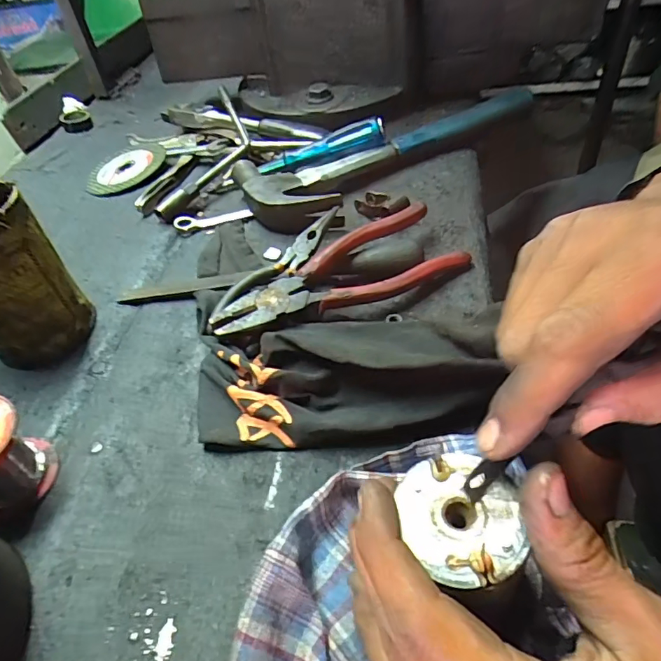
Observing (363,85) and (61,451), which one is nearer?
(61,451)

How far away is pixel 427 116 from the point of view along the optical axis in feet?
1.880

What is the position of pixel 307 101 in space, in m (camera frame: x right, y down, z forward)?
(-0.027, -0.268, 0.558)

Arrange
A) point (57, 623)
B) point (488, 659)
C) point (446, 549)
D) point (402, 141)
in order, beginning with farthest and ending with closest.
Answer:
point (402, 141)
point (57, 623)
point (446, 549)
point (488, 659)

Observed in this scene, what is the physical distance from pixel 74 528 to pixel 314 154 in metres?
0.392

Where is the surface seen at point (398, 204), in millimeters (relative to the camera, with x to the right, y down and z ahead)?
(60, -110, 420)

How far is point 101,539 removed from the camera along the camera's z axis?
26.5cm

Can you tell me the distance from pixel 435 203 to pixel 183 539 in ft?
1.142

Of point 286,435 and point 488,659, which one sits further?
point 286,435

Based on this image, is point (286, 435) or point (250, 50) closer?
point (286, 435)

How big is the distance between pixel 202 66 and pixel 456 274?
1.514 ft

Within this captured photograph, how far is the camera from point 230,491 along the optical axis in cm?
28.1

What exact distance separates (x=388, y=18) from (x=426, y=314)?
375 mm

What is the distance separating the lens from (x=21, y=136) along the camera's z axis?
26.35 inches

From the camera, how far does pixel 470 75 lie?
0.544 meters

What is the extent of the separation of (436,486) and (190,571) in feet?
0.500

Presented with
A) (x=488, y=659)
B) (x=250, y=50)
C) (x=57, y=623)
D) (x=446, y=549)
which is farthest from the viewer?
(x=250, y=50)

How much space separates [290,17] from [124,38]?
0.410m

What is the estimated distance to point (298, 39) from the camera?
58.3 centimetres

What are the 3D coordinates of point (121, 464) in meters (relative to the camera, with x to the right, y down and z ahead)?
(-0.129, 0.083, 0.296)

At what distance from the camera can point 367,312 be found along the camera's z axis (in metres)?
0.368

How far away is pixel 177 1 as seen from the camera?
558 mm

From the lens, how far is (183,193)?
1.594 ft
